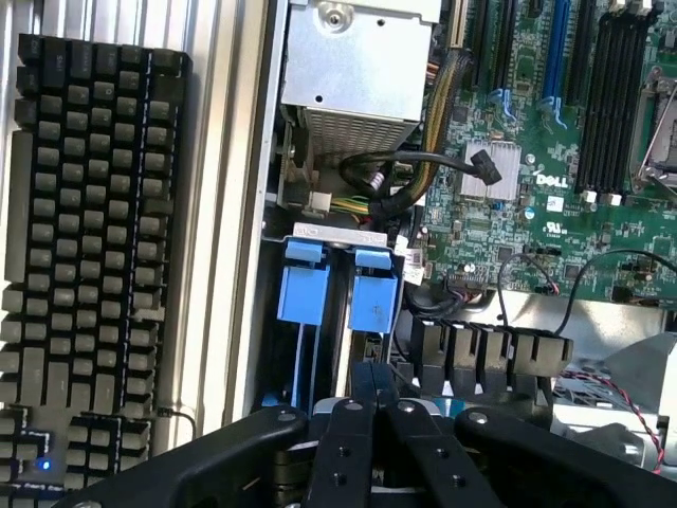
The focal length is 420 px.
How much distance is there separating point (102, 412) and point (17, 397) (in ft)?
0.221

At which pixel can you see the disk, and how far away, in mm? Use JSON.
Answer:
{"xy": [374, 295], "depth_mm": 198}

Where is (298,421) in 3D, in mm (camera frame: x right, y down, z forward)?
(-10, 40, 101)

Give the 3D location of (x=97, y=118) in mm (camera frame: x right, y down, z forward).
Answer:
(-180, -105, 308)

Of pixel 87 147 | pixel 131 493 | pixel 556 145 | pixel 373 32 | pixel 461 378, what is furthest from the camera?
pixel 556 145

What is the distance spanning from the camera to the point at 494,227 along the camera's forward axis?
1.117 feet

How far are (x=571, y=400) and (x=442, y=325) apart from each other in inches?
3.99

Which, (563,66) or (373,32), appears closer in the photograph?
(373,32)

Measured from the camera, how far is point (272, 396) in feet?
0.786

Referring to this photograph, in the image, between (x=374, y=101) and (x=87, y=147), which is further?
(x=87, y=147)

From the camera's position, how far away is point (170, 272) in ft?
1.124

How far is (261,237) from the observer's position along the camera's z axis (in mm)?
184

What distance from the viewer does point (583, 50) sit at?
12.88 inches

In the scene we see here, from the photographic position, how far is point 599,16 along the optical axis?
33.0cm

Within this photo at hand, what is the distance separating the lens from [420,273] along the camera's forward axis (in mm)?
283

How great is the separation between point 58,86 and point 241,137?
0.450ft

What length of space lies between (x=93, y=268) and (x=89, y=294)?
2.1cm

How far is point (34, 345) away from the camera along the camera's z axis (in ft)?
1.059
